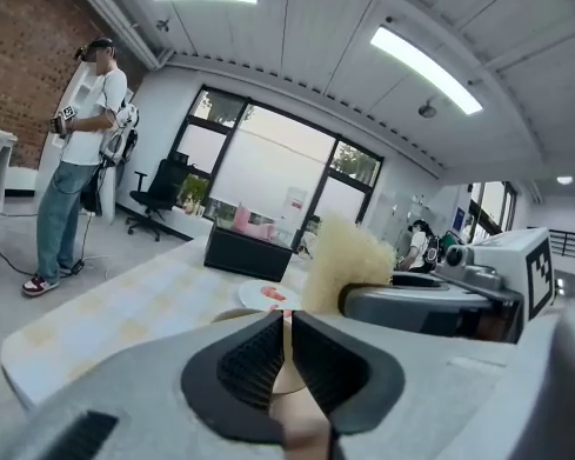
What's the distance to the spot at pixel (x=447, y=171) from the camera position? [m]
About 2.637 metres.

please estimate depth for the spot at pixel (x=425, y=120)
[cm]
About 189.7 centimetres.

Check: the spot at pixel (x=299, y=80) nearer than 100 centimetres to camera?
No.

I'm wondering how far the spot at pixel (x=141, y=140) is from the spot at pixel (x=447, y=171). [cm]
About 557.8 centimetres.

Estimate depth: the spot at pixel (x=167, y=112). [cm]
About 231.1 centimetres.

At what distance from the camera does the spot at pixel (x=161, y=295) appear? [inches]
About 9.0 inches.

